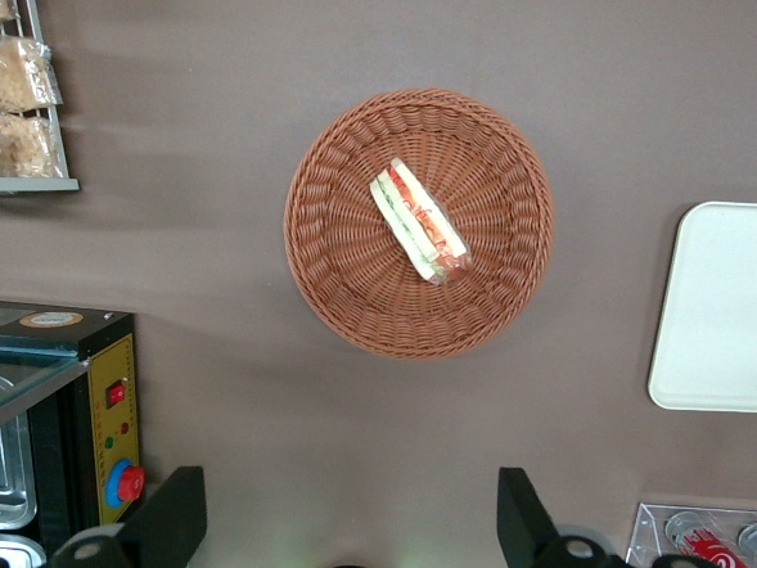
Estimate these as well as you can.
EE vertical move in image to aim at the sandwich seen at <419, 221>	Up.
left-right and up-down from the gripper axis to the basket seen at <345, 289>	4.3 cm left, 1.0 cm up.
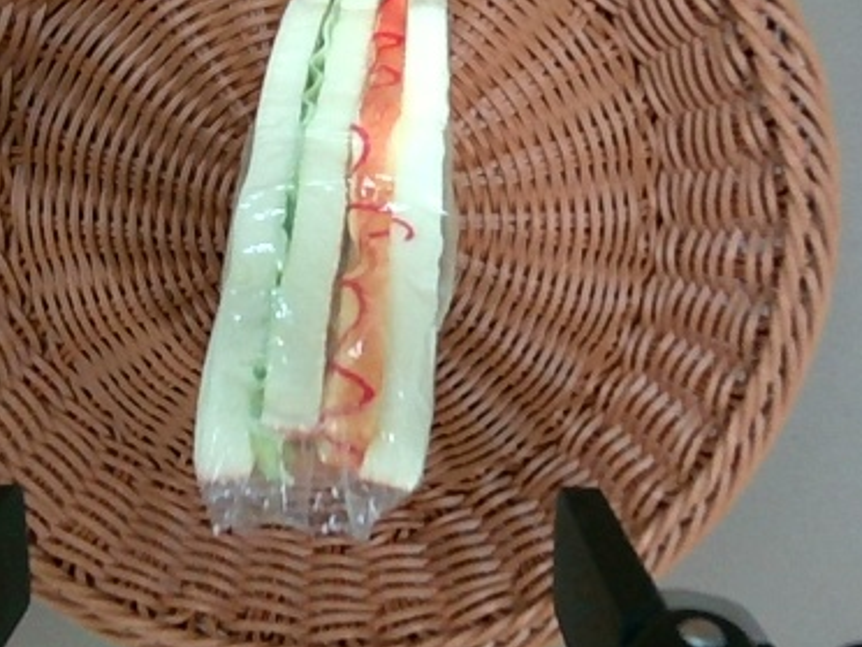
EE vertical move in image to aim at the basket seen at <10, 131>	Up.
left-right and up-down from the gripper axis to the sandwich seen at <325, 263>	0.3 cm right, 3.3 cm up.
